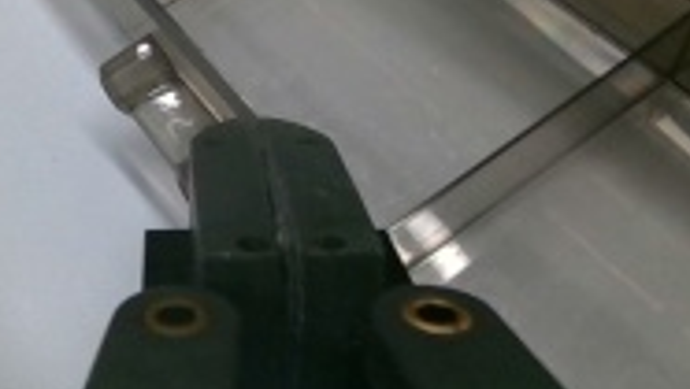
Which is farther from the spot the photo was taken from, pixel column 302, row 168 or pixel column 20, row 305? pixel column 20, row 305
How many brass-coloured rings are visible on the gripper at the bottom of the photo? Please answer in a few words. Two rings.
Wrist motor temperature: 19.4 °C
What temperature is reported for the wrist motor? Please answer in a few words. 19.4 °C.
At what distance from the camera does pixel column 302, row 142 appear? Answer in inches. 3.7
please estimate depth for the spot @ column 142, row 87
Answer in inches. 4.5
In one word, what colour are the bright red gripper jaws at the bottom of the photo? Black.
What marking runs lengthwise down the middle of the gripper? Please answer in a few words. A thin seam line.
